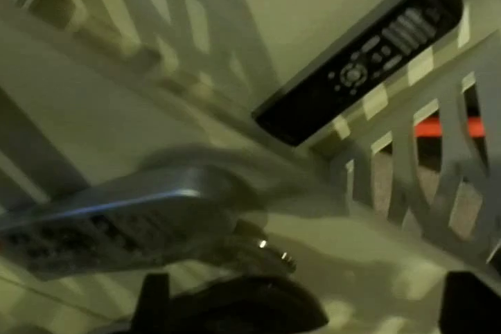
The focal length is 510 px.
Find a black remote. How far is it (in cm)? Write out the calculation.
Position in the image: (299, 110)
Edges: (348, 43), (379, 84)
Apparent size = √((379 - 348)² + (84 - 43)²) = 51 px
Real size ≈ 5.2 cm
Distance = focal length × real size / apparent size = 510 × 5.2 / 51 = 52.0 cm
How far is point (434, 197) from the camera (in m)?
0.45
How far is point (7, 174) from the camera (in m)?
0.26
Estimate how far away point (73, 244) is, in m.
0.26
